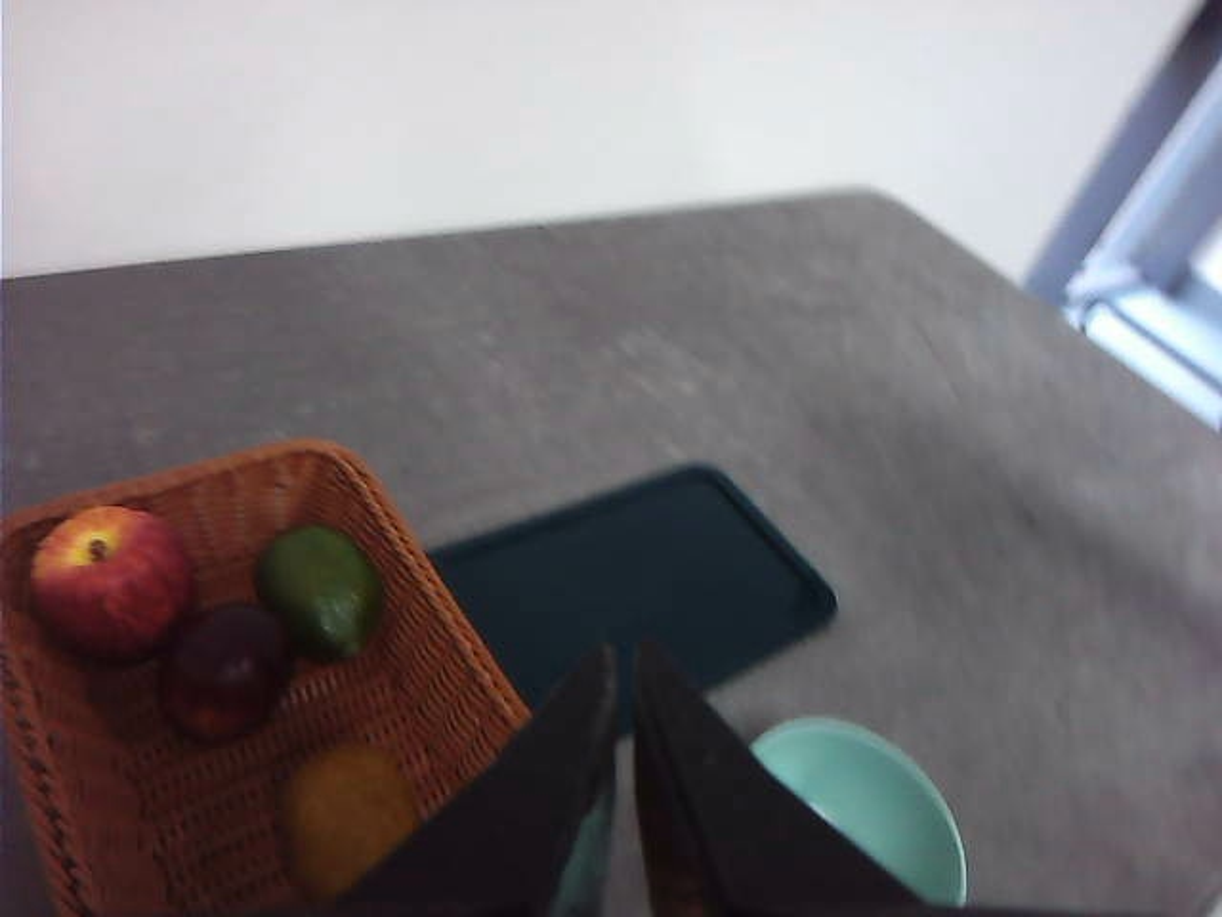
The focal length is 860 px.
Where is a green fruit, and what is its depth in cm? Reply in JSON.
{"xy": [321, 591], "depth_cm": 44.9}
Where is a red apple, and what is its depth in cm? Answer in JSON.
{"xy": [113, 575], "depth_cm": 41.0}
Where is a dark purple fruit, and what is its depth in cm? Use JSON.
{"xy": [226, 669], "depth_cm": 40.2}
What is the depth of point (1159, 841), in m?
0.53
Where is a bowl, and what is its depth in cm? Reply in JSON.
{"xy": [869, 812], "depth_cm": 47.4}
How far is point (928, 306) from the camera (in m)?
0.97
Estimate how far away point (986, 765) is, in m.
0.54
